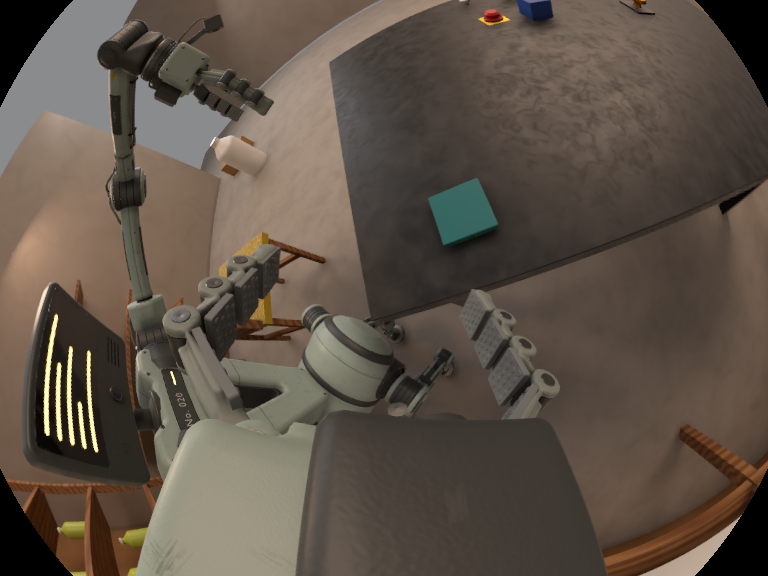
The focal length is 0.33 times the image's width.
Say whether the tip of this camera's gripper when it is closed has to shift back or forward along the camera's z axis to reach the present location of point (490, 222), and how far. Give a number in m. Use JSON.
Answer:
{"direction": "forward", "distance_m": 0.179}

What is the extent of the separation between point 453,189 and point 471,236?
0.082m

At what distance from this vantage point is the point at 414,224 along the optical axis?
1.325ft

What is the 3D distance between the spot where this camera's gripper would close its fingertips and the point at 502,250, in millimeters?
252

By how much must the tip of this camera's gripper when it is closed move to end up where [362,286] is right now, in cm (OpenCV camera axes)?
(-11.0, -0.6, 120.7)

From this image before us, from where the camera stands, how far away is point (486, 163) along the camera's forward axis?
35.4 cm

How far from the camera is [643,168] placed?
0.706ft

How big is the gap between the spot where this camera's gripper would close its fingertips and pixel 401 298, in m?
0.250

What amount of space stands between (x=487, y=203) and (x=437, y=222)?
0.081 metres

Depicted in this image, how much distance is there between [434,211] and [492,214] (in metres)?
0.089

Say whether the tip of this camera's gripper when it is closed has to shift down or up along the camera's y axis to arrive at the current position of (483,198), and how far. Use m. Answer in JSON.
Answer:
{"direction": "up", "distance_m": 0.128}

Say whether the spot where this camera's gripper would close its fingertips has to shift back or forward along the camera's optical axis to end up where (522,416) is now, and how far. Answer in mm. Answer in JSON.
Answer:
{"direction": "back", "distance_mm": 80}

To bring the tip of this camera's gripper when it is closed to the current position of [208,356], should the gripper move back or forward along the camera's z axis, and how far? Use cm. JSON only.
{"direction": "back", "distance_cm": 8.9}

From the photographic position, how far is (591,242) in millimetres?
263

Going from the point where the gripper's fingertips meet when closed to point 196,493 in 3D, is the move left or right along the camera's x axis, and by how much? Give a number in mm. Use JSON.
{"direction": "left", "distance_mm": 23}

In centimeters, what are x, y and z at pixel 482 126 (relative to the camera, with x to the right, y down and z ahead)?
(17.3, -28.3, 36.3)

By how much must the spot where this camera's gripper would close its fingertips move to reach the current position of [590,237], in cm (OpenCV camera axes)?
(28.7, -6.7, 11.5)

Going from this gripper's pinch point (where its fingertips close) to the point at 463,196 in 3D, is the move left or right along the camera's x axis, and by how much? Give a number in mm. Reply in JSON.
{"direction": "right", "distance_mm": 124}

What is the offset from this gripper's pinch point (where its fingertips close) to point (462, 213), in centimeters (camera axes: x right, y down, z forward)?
(11.9, -10.7, 20.1)

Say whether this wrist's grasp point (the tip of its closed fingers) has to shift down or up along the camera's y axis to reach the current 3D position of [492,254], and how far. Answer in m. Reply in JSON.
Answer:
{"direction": "up", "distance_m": 0.045}
